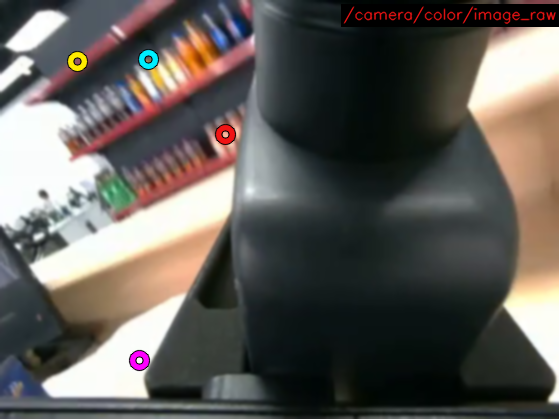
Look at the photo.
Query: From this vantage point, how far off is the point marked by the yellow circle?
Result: around 1.76 m
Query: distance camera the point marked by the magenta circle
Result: around 0.37 m
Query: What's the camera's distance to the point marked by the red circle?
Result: around 1.87 m
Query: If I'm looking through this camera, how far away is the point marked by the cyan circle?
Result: around 1.81 m
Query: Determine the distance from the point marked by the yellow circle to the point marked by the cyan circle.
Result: around 0.31 m
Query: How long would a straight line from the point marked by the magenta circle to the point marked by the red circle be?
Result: around 1.58 m
